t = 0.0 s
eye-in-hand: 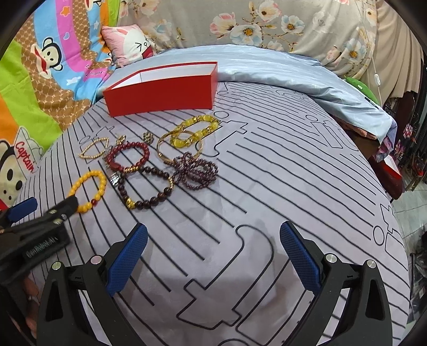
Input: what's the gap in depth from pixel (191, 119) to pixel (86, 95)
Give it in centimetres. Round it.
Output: 13 centimetres.
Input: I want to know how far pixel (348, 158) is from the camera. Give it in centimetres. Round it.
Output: 19 centimetres.
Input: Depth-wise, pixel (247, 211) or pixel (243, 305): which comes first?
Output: Pixel (243, 305).
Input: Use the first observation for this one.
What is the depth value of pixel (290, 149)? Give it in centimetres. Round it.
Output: 20 centimetres.
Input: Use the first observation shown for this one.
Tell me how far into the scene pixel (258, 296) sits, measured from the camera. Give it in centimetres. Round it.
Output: 9 centimetres.
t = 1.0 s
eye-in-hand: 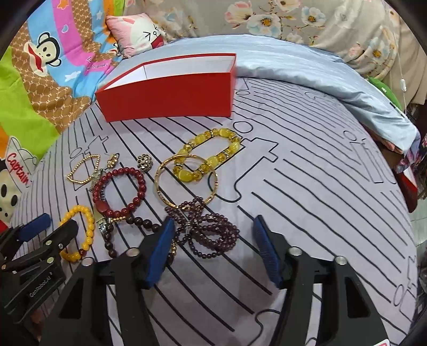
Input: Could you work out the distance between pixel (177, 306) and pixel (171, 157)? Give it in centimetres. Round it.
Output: 14 centimetres.
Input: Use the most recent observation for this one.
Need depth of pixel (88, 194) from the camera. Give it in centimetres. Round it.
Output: 15 centimetres.
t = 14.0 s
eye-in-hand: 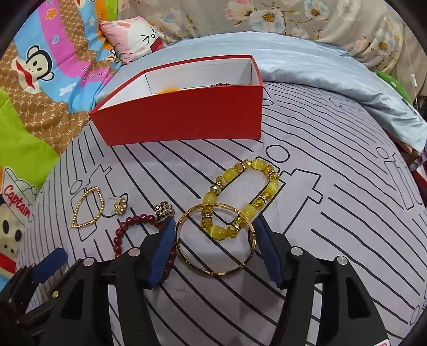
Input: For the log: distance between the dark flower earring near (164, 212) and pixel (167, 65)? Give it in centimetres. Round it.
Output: 30 centimetres.
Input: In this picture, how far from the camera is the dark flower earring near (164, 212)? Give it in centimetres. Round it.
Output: 13 centimetres.
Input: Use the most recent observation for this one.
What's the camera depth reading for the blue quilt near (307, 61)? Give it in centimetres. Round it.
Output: 33 centimetres.
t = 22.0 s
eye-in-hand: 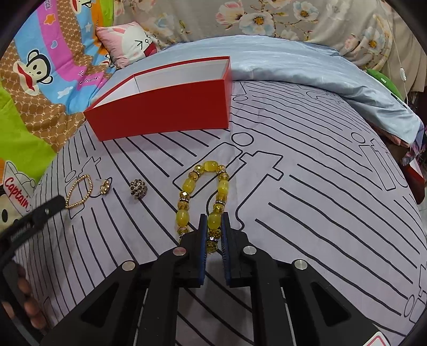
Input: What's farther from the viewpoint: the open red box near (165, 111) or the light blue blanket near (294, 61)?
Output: The light blue blanket.
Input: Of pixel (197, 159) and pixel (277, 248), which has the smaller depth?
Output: Pixel (277, 248).
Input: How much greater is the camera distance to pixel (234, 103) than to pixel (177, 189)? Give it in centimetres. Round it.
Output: 9 centimetres.
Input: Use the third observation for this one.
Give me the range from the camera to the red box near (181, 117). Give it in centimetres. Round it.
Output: 17 centimetres.
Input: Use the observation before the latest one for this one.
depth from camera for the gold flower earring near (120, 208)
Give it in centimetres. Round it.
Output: 14 centimetres.
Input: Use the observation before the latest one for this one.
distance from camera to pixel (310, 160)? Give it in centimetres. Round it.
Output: 15 centimetres.
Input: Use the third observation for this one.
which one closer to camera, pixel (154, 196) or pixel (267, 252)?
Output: Pixel (267, 252).
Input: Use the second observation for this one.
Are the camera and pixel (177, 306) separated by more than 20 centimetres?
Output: No.
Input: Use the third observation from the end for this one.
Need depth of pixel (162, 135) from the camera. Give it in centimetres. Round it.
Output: 20 centimetres.
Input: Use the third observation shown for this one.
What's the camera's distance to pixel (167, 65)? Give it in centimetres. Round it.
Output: 27 centimetres.
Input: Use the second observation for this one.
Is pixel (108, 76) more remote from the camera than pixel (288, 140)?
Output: Yes.
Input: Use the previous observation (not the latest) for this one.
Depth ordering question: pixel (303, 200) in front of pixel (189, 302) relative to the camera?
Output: No.
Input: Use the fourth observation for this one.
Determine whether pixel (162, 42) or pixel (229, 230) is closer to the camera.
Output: Pixel (229, 230).
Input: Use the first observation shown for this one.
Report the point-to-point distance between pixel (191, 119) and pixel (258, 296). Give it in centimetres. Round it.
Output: 24 centimetres.
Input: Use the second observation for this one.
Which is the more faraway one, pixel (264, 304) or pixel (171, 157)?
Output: Pixel (171, 157).
